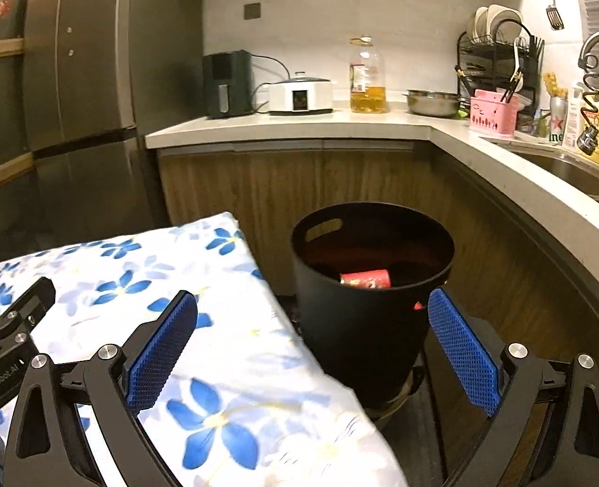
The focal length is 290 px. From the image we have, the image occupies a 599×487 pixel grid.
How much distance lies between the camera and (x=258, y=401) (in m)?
0.249

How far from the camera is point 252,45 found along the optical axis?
1.149m

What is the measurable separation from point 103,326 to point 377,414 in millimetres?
498

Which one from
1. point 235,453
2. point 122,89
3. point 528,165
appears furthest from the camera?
point 122,89

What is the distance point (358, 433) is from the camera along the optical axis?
8.59 inches

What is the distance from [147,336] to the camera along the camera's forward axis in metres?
0.084

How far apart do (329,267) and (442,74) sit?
1249 millimetres

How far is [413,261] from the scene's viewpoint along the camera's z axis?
45.0 centimetres

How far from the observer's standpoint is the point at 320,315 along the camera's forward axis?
33.6 cm

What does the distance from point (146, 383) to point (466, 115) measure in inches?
56.99

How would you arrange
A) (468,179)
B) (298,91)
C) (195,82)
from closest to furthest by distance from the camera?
1. (468,179)
2. (298,91)
3. (195,82)

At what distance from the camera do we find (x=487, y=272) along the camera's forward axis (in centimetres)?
48.7

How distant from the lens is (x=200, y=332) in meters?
0.325

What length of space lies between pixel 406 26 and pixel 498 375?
150.4 cm

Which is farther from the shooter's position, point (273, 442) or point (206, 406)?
point (206, 406)

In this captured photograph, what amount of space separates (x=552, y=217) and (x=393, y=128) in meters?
0.619

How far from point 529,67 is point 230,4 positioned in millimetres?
1434

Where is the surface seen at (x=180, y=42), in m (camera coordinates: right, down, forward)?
(-0.547, -0.869, 0.959)

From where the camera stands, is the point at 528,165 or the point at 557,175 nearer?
the point at 528,165

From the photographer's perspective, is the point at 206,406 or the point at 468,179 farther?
the point at 468,179

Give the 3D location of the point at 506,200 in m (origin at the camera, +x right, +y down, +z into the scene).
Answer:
(0.368, -0.068, 0.407)

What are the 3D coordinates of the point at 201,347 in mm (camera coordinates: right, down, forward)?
(-114, 124, 306)

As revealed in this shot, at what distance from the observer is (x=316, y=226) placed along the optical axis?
0.471m
